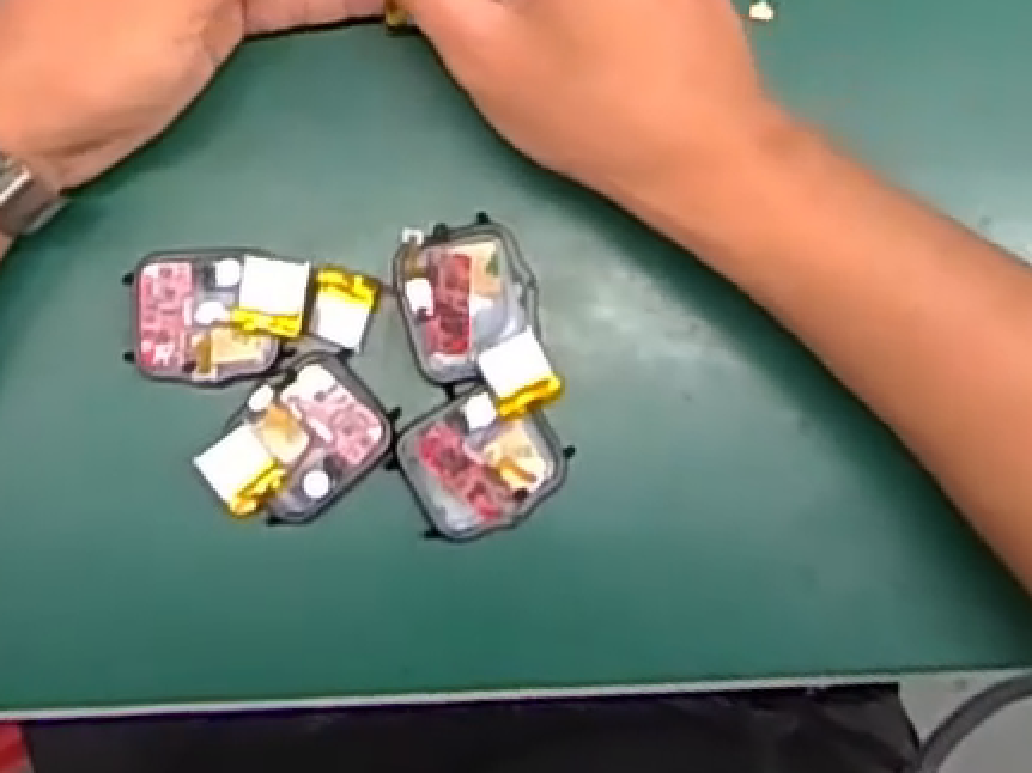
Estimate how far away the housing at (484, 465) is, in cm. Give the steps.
Edge pixels: (415, 499), (551, 425)
Actual size ~ 4.5 cm
Size in the image = sqrt((551 - 415)**2 + (499 - 425)**2) = 155 px
Focal length ~ 1450 px
Distance from the camera = focal length * actual size / size in the image = 1450 * 4.5 / 155 = 42.1 cm
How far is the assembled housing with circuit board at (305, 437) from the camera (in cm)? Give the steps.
Edge pixels: (221, 505), (365, 384)
Actual size ~ 5.4 cm
Size in the image = sqrt((365 - 221)**2 + (505 - 384)**2) = 188 px
Distance from the camera = focal length * actual size / size in the image = 1450 * 5.4 / 188 = 41.6 cm
